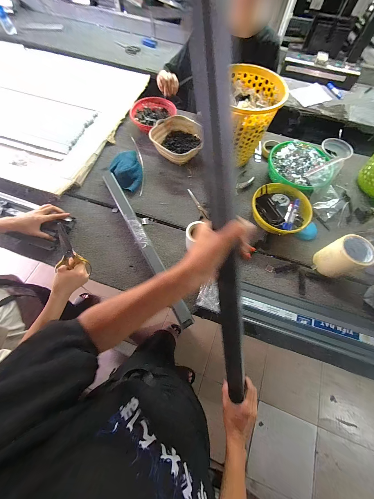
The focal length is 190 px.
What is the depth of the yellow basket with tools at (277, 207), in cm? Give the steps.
Edges: (251, 209), (312, 209)
Physical size ≈ 21.1 cm
Apparent size = 312 − 251 = 61 px
Distance = focal length × physical size / apparent size = 190 × 21.1 / 61 = 65.7 cm
